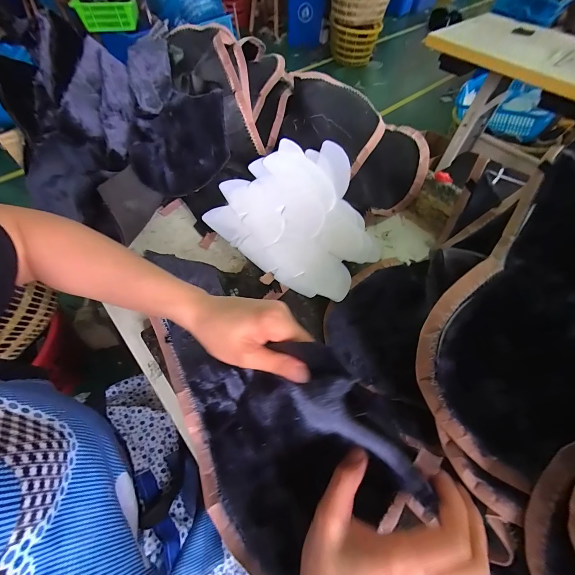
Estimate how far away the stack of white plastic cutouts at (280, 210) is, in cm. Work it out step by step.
Opposite edges: (220, 184), (350, 289)
Actual size ~ 28.0 cm
Size in pixels = sqrt((350 - 220)**2 + (289 - 184)**2) = 167 px
Focal length ~ 290 px
Distance from the camera = focal length * actual size / size in pixels = 290 * 28.0 / 167 = 48.6 cm
